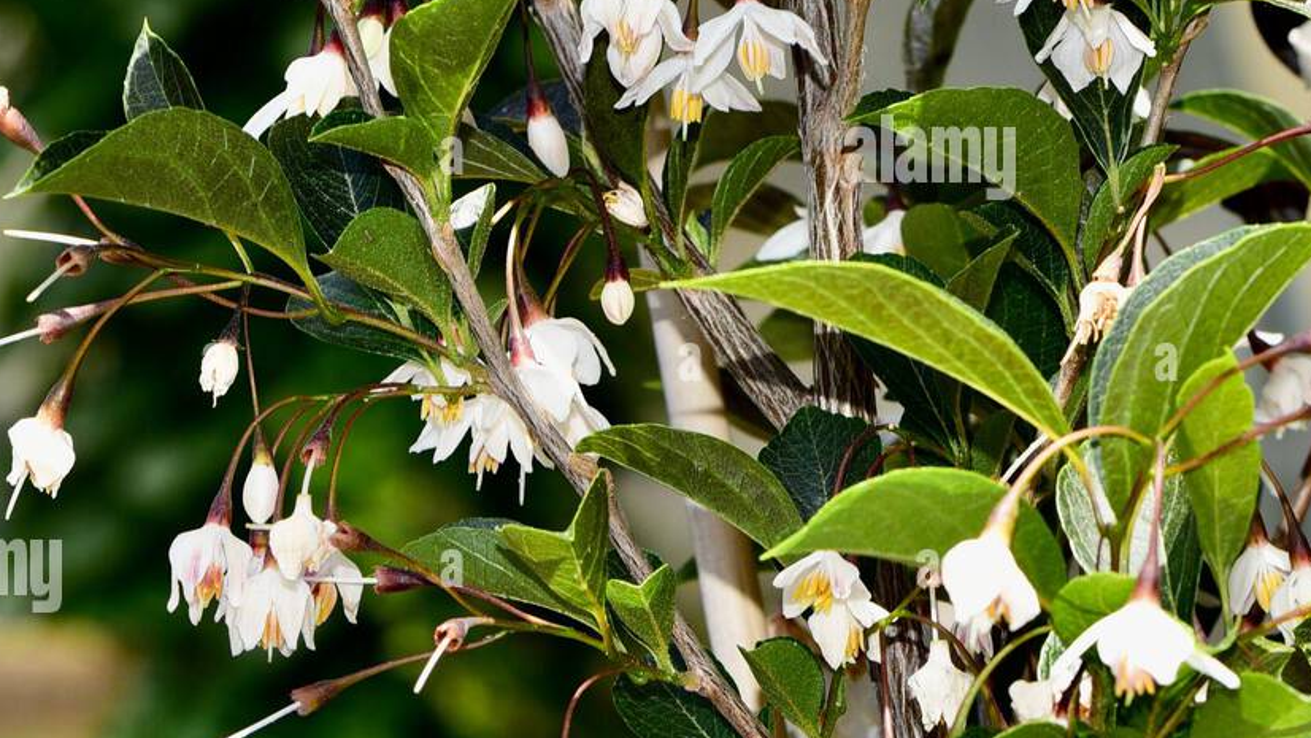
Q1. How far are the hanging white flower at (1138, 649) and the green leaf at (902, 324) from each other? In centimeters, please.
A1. Straight-line distance, the hanging white flower at (1138, 649) to the green leaf at (902, 324): 5.5 centimeters.

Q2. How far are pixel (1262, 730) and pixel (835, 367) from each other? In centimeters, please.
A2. Straight-line distance, pixel (1262, 730) to pixel (835, 367): 12.8 centimeters.

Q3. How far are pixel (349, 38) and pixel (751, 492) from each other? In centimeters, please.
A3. Straight-line distance, pixel (349, 38) to pixel (751, 492): 9.8 centimeters.

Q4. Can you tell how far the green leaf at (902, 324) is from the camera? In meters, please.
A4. Along the camera's viewing axis, the green leaf at (902, 324) is 0.391 meters out.

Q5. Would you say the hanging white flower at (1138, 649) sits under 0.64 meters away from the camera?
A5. Yes

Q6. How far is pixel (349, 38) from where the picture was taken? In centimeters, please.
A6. Relative to the camera, pixel (349, 38) sits at a depth of 44.9 centimeters.

